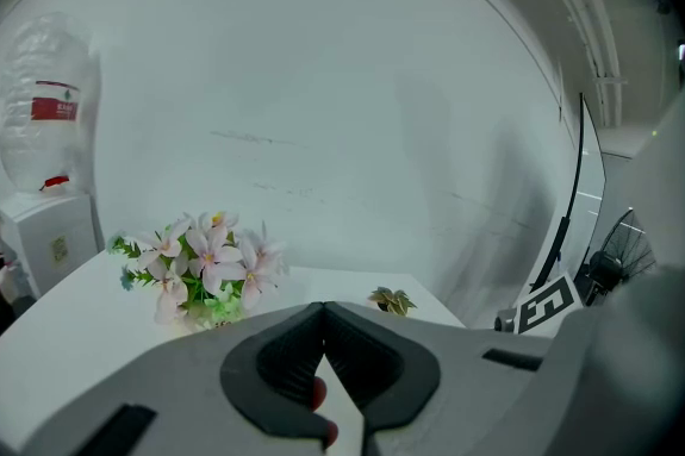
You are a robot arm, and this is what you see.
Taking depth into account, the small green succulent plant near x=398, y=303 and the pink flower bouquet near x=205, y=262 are 0.323 m apart.
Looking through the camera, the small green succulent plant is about 0.305 m away.
